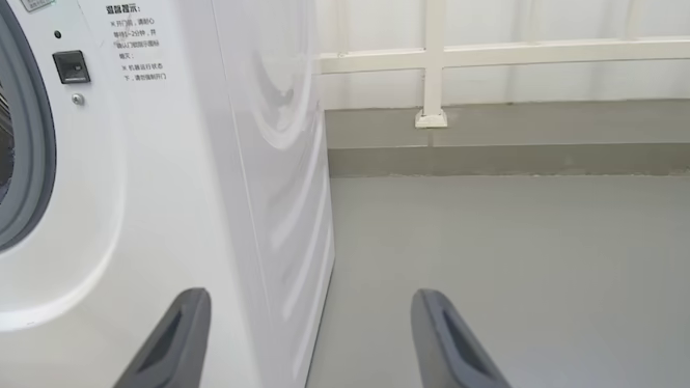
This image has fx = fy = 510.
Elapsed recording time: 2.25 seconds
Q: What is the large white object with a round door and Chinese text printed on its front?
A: A front-loading washing machine
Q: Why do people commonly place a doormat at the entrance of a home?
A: People place a doormat at the entrance so that dirt and moisture can be wiped from shoes before entering.
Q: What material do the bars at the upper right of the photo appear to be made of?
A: Painted metal
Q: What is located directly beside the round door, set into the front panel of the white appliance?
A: A small black door latch slot is set into the panel beside the round door.
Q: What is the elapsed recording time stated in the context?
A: The elapsed recording time is 2.25 seconds.
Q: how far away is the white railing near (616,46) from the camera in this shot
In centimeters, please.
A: Approximately 107.4 centimetres
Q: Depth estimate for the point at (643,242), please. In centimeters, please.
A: Approximately 88.4 centimetres
